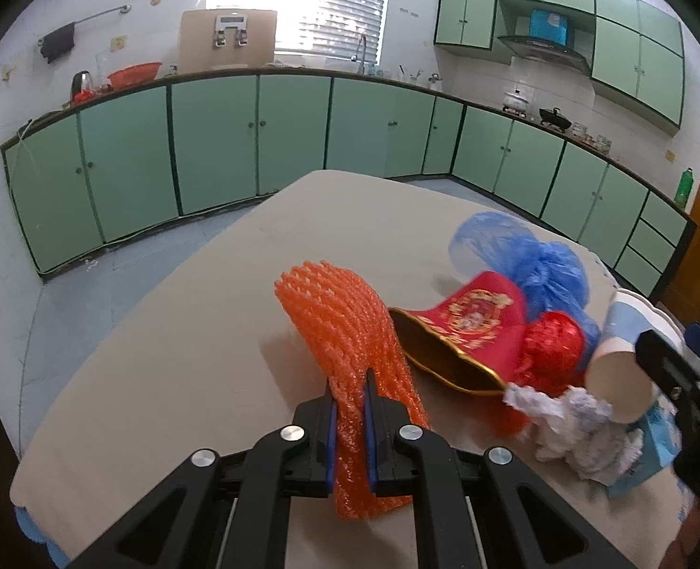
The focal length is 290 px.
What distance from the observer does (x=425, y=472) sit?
0.183ft

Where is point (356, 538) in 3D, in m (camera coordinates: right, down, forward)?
(0.003, 0.113, 0.092)

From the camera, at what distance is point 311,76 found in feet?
4.059

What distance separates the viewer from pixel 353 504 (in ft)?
0.258

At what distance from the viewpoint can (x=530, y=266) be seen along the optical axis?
7.89 inches

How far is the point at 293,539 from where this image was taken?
0.291 ft

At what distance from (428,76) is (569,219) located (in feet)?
5.943

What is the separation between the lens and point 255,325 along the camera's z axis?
190 mm

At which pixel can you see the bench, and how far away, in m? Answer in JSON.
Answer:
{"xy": [161, 358], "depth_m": 0.156}

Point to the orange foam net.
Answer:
[350,339]

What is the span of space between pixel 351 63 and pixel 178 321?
2.148 m

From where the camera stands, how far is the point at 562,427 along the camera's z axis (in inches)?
4.10

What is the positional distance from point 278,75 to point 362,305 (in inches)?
59.27

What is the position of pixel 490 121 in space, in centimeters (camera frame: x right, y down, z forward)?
(114.1, -135.5, 189.1)

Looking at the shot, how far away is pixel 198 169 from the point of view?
1199 millimetres

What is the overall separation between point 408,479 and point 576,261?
0.740ft

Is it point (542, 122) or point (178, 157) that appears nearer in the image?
point (178, 157)

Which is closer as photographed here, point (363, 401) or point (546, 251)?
point (363, 401)

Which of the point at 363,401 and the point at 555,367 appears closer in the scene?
the point at 363,401
